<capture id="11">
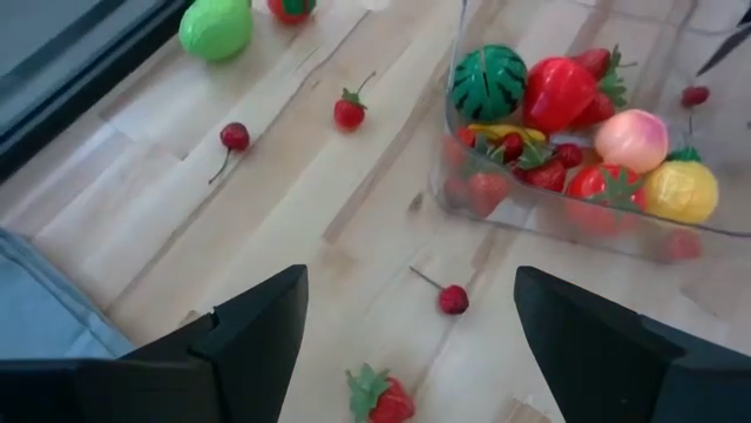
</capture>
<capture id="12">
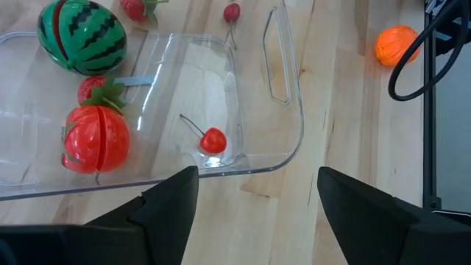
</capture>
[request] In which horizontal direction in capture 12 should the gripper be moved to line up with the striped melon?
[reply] left
